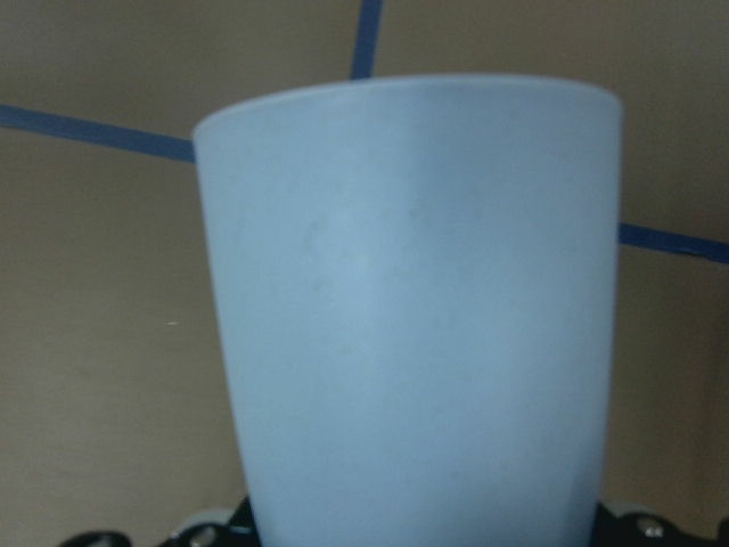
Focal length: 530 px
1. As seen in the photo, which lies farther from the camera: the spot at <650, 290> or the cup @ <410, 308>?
The spot at <650, 290>.
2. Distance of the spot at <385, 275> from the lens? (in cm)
About 8.6 centimeters.
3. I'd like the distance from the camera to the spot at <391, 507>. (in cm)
About 9.4 centimeters.
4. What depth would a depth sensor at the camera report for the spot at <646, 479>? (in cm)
About 25.1 centimeters.
